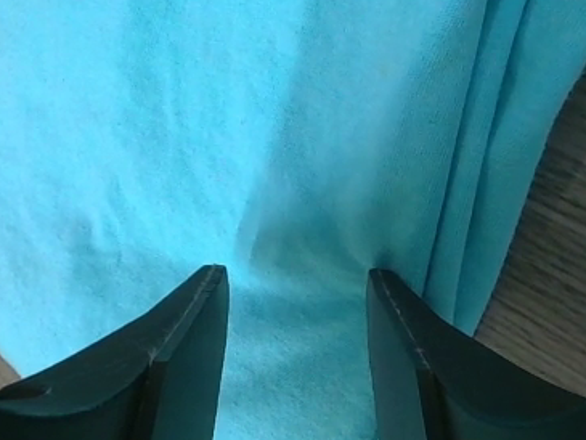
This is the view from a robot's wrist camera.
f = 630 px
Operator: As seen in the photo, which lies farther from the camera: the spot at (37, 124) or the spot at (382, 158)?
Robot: the spot at (37, 124)
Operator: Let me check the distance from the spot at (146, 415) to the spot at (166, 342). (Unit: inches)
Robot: 0.7 inches
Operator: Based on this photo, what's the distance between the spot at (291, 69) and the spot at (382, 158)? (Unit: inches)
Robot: 1.2 inches
